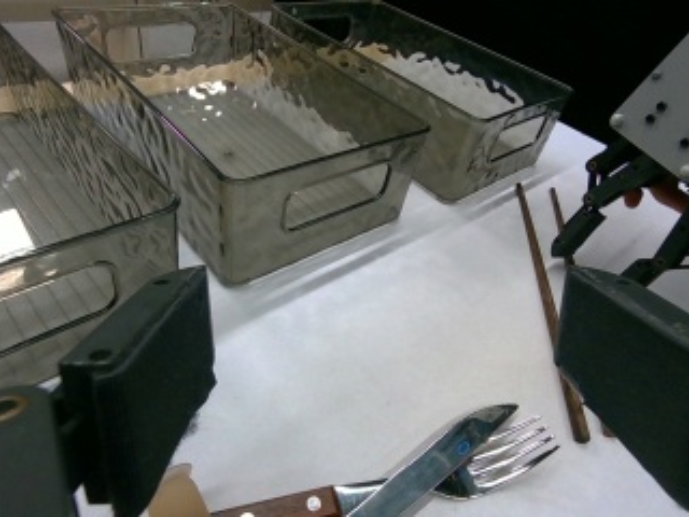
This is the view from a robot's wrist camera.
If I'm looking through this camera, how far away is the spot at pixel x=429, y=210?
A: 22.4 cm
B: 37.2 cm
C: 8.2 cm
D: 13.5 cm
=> B: 37.2 cm
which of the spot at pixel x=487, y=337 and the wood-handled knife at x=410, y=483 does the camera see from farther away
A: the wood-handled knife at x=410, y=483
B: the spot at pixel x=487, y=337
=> B: the spot at pixel x=487, y=337
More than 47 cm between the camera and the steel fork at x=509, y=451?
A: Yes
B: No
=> B: No
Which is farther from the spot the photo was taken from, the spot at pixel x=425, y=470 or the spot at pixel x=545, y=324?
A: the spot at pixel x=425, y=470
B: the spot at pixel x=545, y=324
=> B: the spot at pixel x=545, y=324
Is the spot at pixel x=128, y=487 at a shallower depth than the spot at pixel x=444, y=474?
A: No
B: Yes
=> B: Yes
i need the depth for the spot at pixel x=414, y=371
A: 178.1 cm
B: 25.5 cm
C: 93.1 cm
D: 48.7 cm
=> B: 25.5 cm
